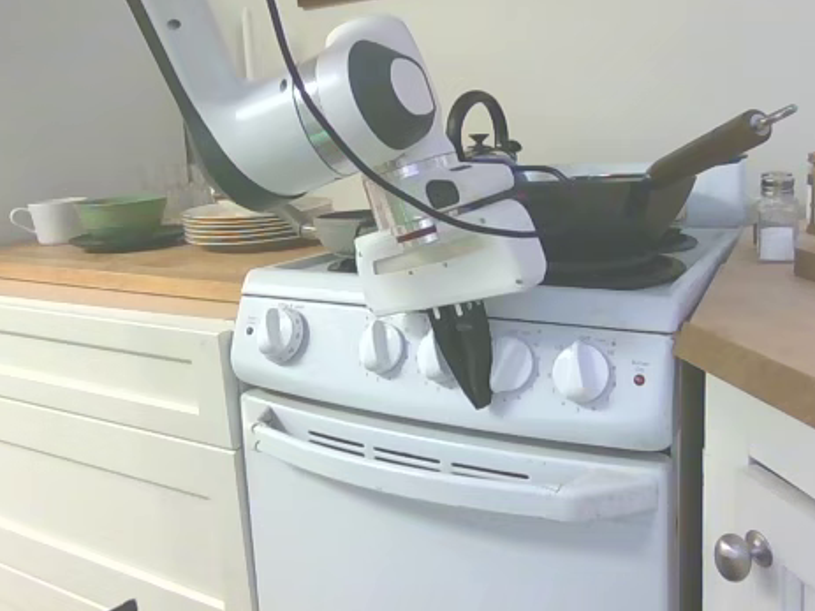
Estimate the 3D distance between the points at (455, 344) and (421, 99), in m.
0.221
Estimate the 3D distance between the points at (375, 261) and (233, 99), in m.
0.208
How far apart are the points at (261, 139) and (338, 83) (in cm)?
7.3
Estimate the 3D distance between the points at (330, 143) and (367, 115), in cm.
3.6
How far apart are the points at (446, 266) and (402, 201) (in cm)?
6.8
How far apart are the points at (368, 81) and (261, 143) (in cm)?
9.3
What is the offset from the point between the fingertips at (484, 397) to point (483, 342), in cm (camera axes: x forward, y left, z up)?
-1.2, 0.2, 5.1
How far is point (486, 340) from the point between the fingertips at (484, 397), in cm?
5.3
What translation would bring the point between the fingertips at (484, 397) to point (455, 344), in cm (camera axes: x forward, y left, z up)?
-0.7, 2.7, 4.9
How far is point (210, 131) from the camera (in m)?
0.516
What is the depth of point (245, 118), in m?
0.510
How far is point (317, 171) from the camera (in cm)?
52.1
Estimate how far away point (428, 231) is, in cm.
59.2
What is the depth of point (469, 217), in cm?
55.5
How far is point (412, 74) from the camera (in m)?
0.532
